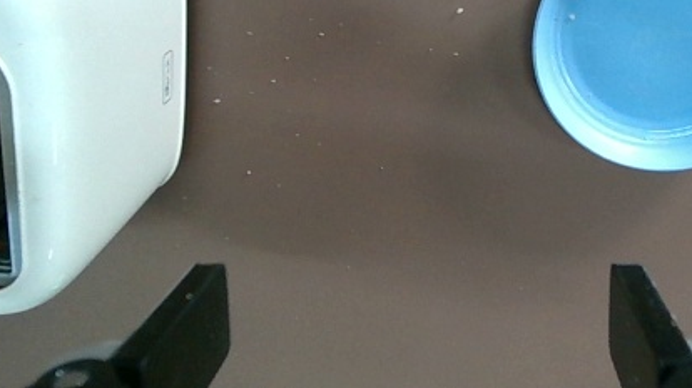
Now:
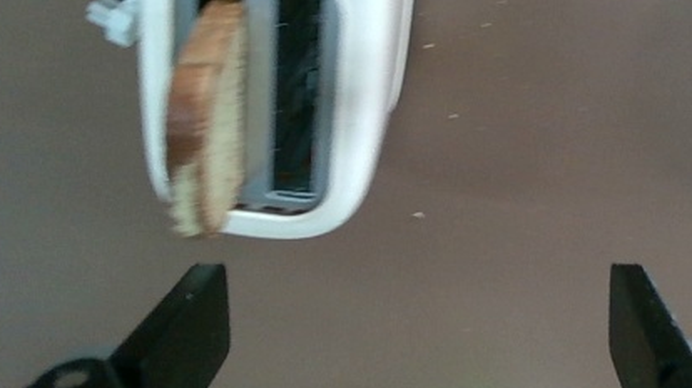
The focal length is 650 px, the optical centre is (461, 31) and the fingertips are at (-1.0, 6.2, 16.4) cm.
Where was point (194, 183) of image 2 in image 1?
out of view
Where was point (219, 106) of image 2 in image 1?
out of view
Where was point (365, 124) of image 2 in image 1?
[56, 199]
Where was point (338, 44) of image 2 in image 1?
[12, 117]
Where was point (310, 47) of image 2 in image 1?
out of view
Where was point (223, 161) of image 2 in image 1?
out of view
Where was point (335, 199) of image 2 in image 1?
[30, 276]
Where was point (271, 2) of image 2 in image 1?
out of view
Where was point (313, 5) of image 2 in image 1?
out of view
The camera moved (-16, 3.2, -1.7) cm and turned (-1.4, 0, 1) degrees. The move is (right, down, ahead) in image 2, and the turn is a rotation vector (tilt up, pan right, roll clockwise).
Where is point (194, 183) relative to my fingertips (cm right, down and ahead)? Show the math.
In image 1: out of view, so can't triangulate
Estimated depth ~ 28.6 cm
Right of the camera = (x - centre x) * depth / focal length = (194 - 461) * 28.6 / 650 = -11.7 cm
Down from the camera = (y - centre y) * depth / focal length = (183 - 31) * 28.6 / 650 = 6.7 cm
Offset = (right, down, depth) - fingertips = (-11.7, 6.7, 28.6) - (-1.0, 6.2, 16.4) = (-10.7, 0.5, 12.2) cm
Is that point where the fingertips would close? no
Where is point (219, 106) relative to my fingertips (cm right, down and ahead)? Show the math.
In image 1: out of view, so can't triangulate
Estimated depth ~ 30.3 cm
Right of the camera = (x - centre x) * depth / focal length = (219 - 461) * 30.3 / 650 = -11.3 cm
Down from the camera = (y - centre y) * depth / focal length = (106 - 31) * 30.3 / 650 = 3.5 cm
Offset = (right, down, depth) - fingertips = (-11.3, 3.5, 30.3) - (-1.0, 6.2, 16.4) = (-10.3, -2.7, 13.9) cm
Is that point where the fingertips would close? no
